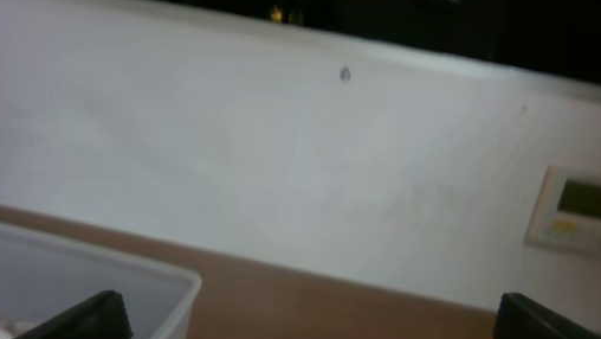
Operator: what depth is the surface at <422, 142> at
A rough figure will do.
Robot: Roughly 60 cm
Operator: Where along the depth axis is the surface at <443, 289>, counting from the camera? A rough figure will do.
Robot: Roughly 65 cm
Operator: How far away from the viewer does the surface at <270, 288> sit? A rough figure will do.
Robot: Roughly 59 cm
